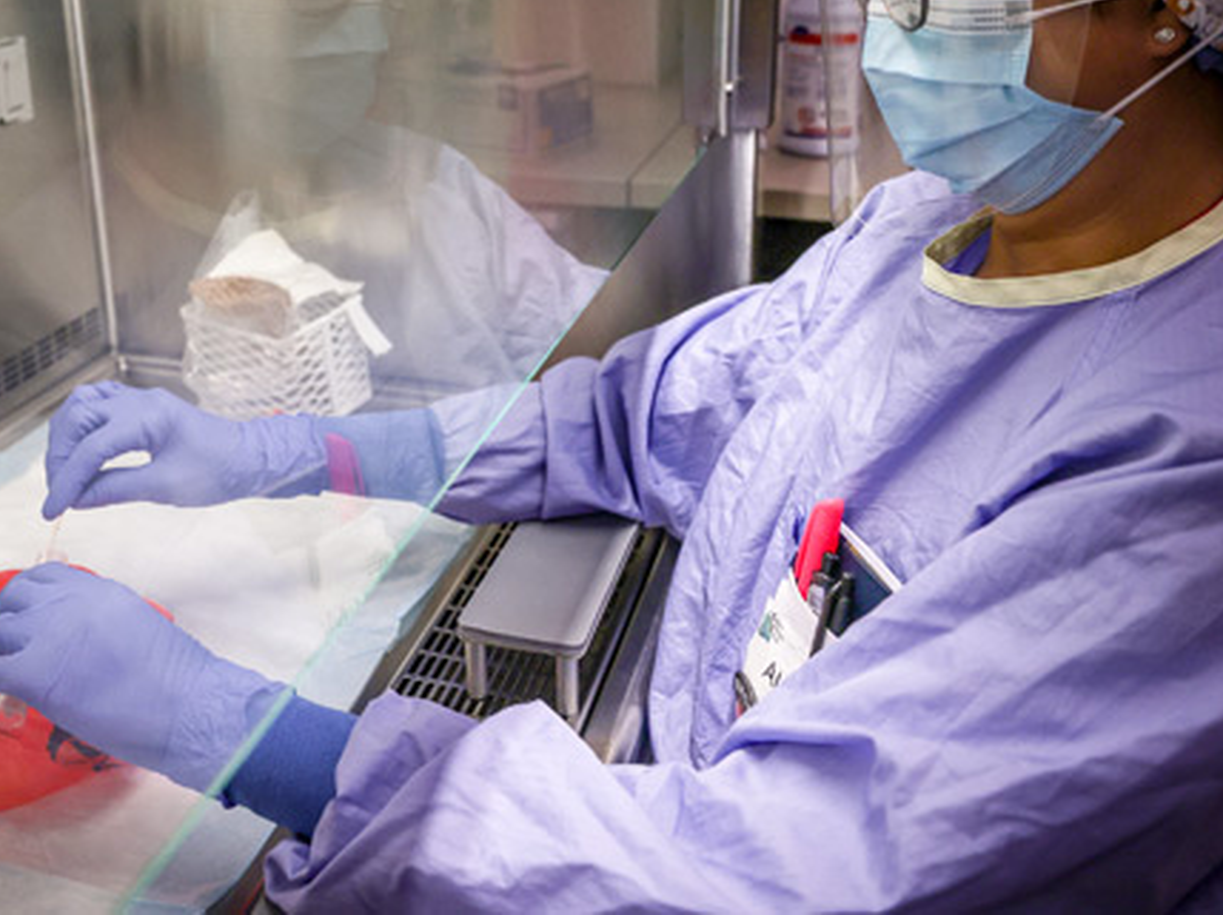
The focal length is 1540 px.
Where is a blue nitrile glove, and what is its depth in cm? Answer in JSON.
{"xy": [229, 451], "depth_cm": 77.8}
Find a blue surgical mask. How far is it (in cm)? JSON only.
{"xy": [984, 101], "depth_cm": 76.4}
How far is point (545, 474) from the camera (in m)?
1.025
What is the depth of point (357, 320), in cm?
85.3
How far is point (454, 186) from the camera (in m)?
0.919
